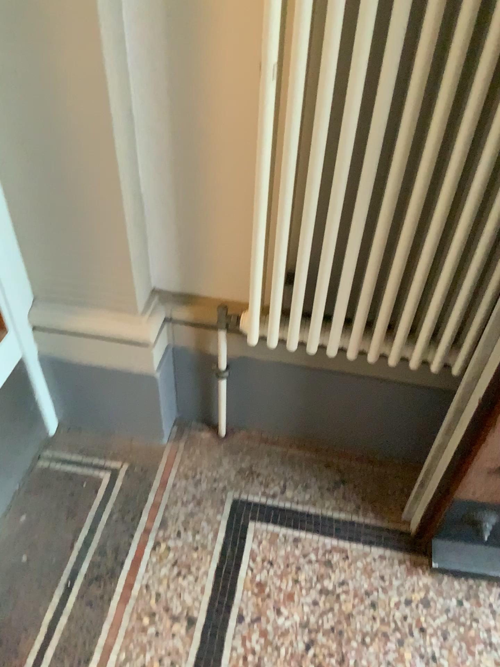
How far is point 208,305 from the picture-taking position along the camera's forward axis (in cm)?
138

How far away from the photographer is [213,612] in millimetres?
1242

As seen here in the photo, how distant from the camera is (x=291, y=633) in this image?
1220 millimetres

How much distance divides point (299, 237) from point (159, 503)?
805 millimetres

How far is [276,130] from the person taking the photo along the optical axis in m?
0.94

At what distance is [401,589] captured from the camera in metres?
1.30

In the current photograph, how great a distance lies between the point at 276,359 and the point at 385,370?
0.84 feet

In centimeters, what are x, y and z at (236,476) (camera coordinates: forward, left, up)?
(150, 3, -41)

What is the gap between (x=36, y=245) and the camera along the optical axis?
4.05 feet

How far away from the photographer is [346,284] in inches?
43.2

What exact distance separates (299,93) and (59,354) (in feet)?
2.83

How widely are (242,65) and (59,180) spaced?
42 centimetres

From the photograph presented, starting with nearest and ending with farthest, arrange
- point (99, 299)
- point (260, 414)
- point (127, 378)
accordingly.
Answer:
point (99, 299)
point (127, 378)
point (260, 414)

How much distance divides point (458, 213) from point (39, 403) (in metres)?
1.09

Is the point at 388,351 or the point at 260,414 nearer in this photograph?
the point at 388,351

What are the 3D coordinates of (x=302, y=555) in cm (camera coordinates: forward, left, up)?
(135, -13, -56)

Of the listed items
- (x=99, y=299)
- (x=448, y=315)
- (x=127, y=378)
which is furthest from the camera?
(x=127, y=378)

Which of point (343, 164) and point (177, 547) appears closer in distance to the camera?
point (343, 164)

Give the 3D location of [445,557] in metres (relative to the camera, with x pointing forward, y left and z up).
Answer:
(1.32, -0.47, -0.55)

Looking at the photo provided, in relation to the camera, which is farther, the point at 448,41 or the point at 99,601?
the point at 99,601

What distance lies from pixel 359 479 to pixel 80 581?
0.75m

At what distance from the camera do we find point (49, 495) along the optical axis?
143 centimetres

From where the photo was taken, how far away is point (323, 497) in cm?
146
